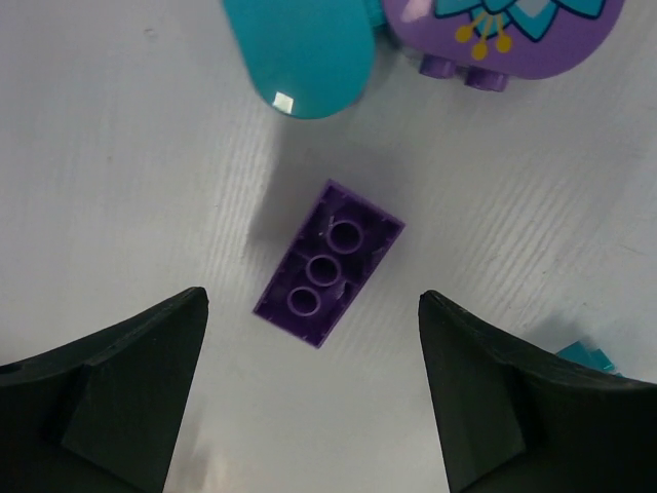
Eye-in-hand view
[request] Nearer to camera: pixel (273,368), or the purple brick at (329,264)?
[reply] the purple brick at (329,264)
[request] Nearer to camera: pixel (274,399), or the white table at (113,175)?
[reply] the white table at (113,175)
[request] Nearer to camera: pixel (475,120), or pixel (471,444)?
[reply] pixel (471,444)
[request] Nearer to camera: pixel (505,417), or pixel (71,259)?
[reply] pixel (505,417)
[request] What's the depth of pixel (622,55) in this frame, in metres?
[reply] 0.13 m
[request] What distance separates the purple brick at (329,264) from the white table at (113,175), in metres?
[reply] 0.10 m
